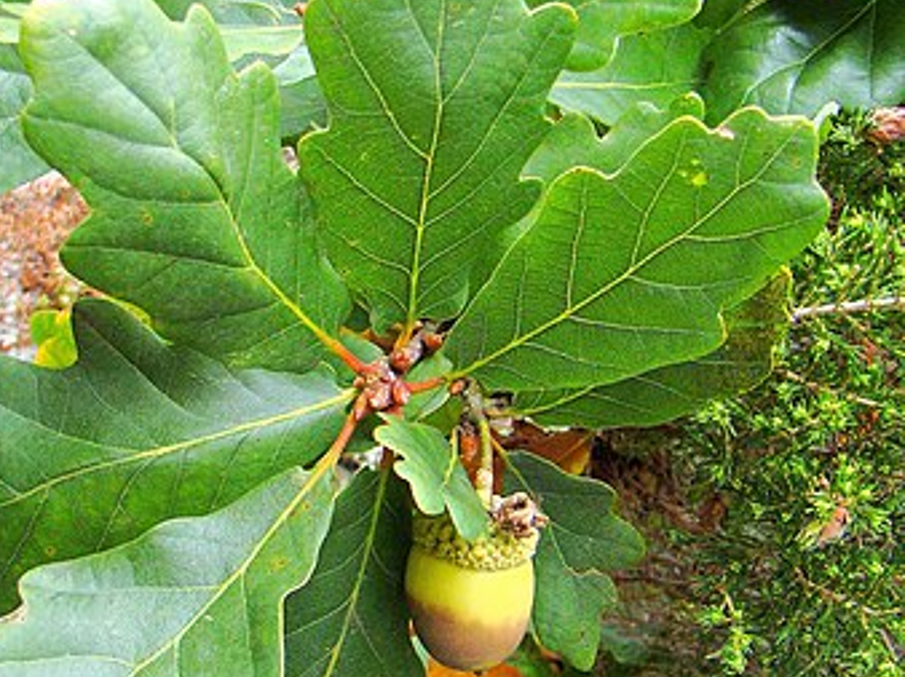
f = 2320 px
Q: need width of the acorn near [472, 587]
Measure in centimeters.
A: Approximately 1.9 centimeters
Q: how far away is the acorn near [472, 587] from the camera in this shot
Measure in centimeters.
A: Approximately 34.7 centimeters
